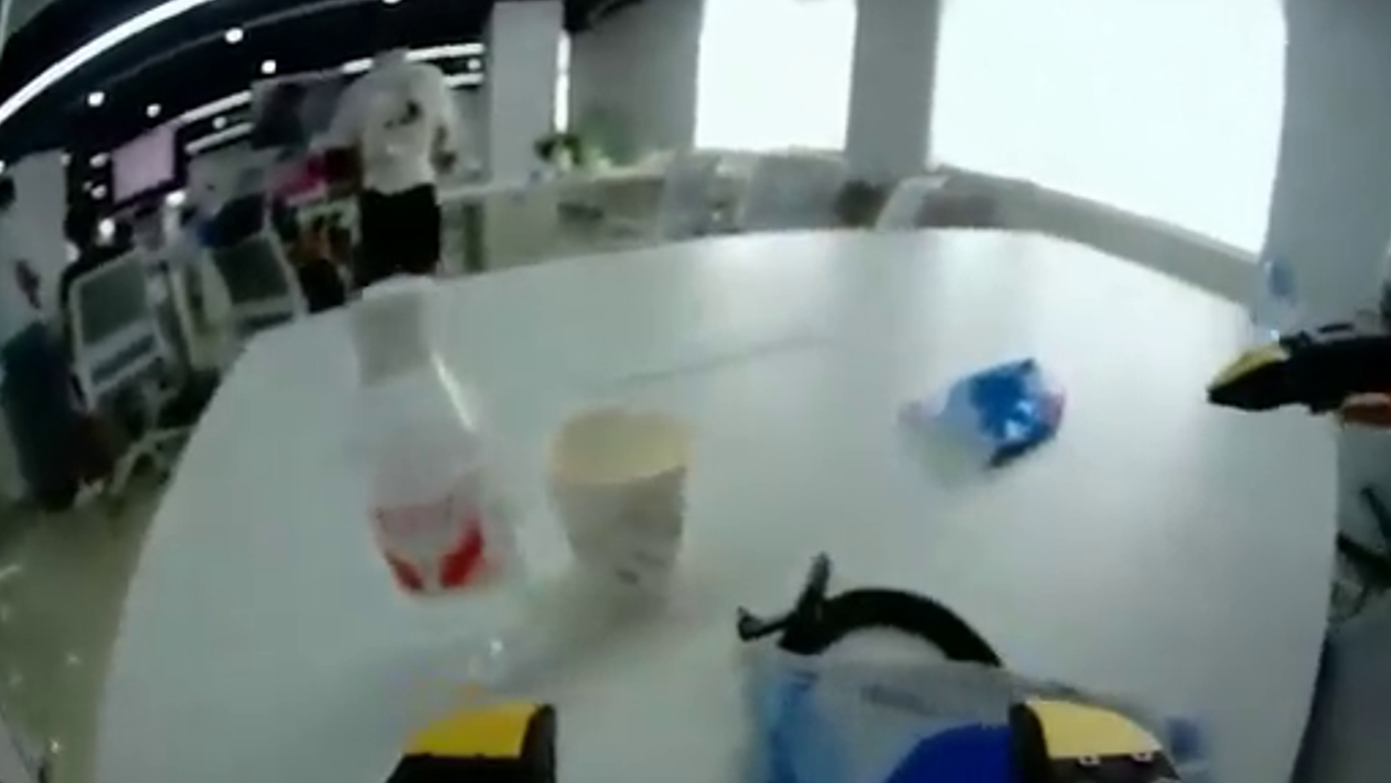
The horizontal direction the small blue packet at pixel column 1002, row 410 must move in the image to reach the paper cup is left.
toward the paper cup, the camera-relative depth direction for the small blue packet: closer
